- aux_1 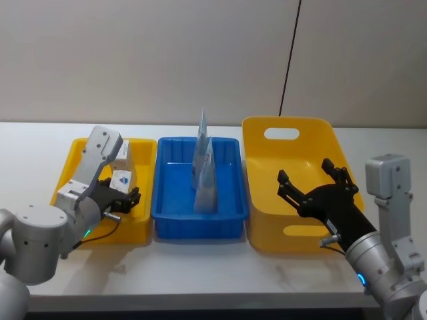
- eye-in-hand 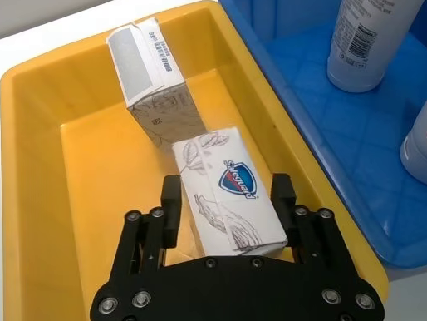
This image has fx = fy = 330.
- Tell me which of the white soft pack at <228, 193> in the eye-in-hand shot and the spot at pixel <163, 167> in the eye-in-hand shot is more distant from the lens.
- The spot at pixel <163, 167> in the eye-in-hand shot sits farther back.
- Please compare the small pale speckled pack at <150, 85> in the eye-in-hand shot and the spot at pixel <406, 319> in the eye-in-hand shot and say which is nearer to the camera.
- I'd say the small pale speckled pack at <150, 85> in the eye-in-hand shot.
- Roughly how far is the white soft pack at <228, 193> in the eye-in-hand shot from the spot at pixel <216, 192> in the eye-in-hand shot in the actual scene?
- I get 5 millimeters.
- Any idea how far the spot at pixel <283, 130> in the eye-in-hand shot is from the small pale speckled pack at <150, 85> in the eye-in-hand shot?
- Roughly 83 millimeters.
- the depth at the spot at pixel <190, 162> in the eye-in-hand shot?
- Roughly 158 millimeters.
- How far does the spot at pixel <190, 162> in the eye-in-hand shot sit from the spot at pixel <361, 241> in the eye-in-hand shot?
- Approximately 91 millimeters.
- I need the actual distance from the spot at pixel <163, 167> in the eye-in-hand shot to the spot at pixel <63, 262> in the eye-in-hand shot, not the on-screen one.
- 99 millimeters
